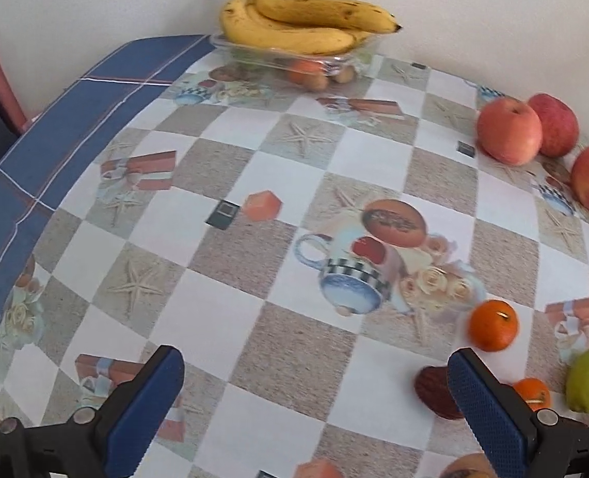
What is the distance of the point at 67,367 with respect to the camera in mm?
182

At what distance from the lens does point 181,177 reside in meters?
0.264

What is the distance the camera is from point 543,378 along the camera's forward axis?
0.529 feet

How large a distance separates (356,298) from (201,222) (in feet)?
0.426

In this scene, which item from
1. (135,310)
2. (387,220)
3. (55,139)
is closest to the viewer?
(135,310)

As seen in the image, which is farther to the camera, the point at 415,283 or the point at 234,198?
the point at 234,198

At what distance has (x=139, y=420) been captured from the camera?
70mm

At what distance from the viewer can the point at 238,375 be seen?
18.1 centimetres

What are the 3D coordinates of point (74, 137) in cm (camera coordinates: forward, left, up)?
(32.4, 28.7, 13.4)

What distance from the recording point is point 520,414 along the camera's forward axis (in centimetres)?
5.9

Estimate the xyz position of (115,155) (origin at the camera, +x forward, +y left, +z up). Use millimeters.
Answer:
(288, 188, 89)

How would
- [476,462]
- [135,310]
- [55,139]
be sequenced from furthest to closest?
[55,139], [135,310], [476,462]

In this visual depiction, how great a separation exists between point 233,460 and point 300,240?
15.5 cm

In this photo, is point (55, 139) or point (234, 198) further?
point (55, 139)

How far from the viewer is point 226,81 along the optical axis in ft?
1.151

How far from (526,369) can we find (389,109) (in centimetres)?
27.8

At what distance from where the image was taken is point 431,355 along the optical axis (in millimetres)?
181

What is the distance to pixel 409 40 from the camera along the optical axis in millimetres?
342

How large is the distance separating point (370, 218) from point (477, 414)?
17.4 centimetres

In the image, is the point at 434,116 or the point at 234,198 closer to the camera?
the point at 234,198

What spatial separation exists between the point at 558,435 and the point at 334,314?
0.159 meters

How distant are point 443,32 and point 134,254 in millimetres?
426

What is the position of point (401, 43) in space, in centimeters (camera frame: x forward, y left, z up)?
(35.0, -13.8, 26.5)
